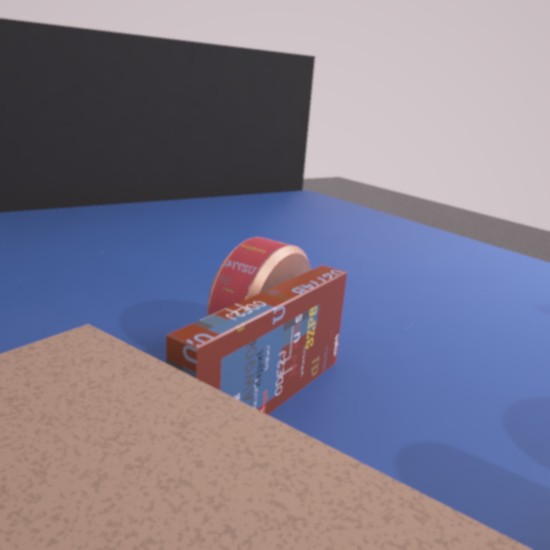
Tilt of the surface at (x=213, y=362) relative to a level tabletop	90 deg
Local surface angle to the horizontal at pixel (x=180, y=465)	0 deg
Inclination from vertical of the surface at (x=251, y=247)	75 deg
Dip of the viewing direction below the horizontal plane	20 deg
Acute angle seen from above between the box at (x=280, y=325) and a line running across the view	55 deg
